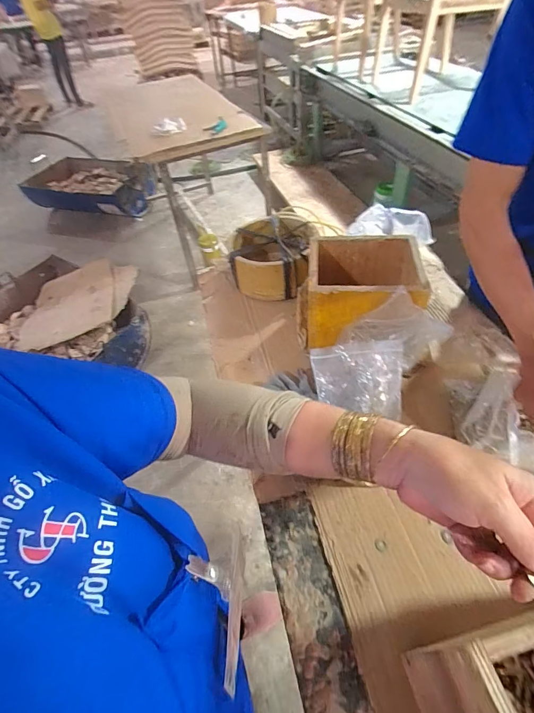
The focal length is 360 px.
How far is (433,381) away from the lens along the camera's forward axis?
0.716 meters

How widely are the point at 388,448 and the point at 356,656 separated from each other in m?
0.356

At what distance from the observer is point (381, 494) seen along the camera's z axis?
22.41 inches

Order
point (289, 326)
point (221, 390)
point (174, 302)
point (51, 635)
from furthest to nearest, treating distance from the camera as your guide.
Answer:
point (174, 302), point (289, 326), point (221, 390), point (51, 635)

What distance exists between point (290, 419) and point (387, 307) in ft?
1.349

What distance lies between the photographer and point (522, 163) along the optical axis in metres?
0.562

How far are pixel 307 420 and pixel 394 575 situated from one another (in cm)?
34.9

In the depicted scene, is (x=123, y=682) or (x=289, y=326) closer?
(x=123, y=682)

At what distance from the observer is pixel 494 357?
2.466 feet

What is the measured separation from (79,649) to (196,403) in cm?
20.1

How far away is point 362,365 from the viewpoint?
62.2cm

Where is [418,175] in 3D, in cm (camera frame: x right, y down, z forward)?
(94.7, -113.7, 227.0)

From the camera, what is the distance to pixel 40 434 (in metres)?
0.212

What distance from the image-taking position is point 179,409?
1.103ft

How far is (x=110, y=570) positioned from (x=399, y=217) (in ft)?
2.970

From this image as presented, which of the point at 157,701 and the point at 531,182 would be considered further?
the point at 531,182

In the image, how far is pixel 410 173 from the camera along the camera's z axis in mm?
2296

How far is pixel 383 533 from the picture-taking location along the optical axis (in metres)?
0.535

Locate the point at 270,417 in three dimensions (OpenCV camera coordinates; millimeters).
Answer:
(3, 53, 314)

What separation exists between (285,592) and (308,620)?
43mm

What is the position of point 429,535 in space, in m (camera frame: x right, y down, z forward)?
(0.236, 0.260, 0.525)

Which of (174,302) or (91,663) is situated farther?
(174,302)

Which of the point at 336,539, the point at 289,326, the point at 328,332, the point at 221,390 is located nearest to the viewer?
the point at 221,390
